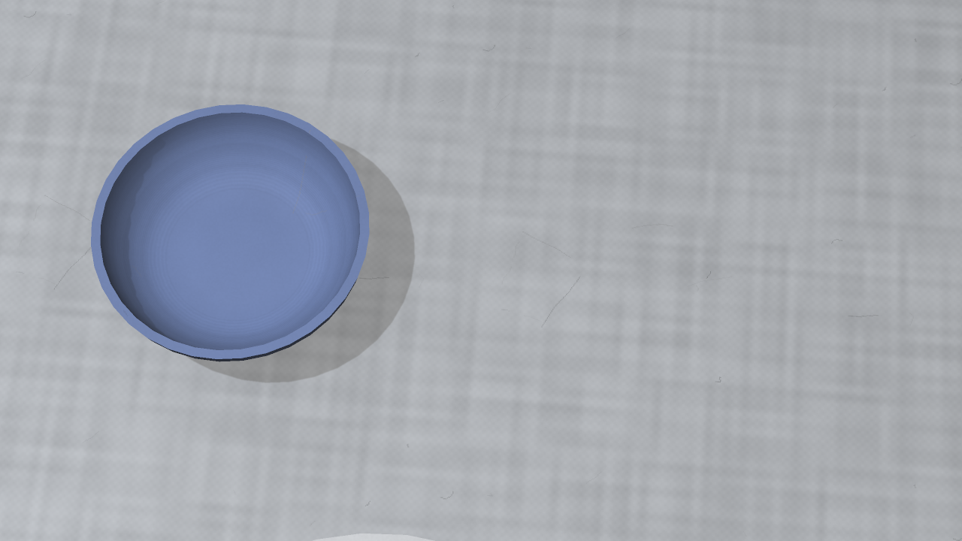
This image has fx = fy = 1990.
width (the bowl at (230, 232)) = 0.089 m
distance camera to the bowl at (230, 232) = 0.662 m
